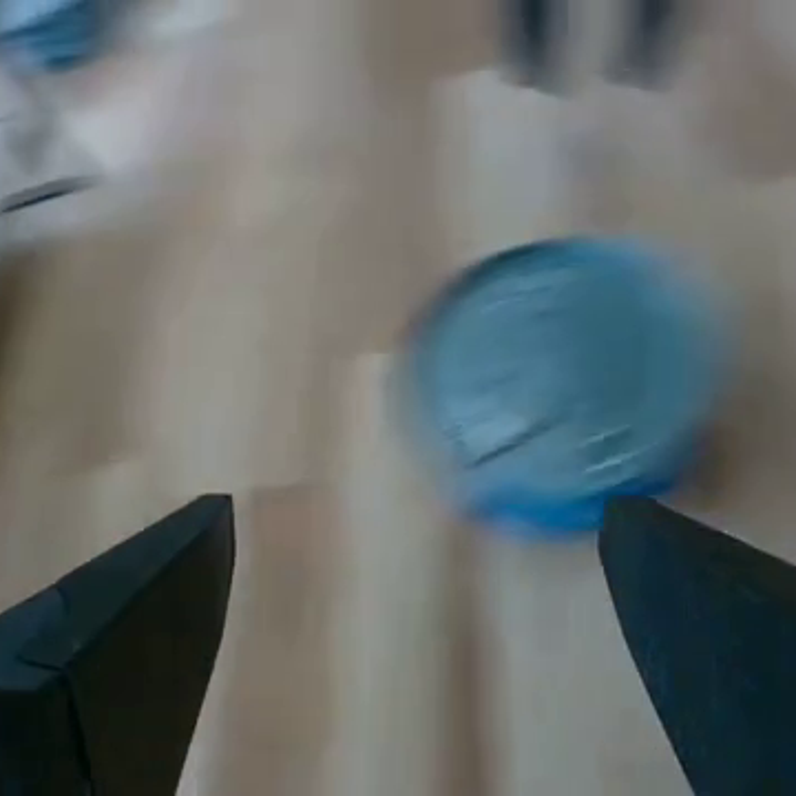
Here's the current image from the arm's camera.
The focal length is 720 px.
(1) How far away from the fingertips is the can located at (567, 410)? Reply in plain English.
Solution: Distance is 9.3 centimetres.
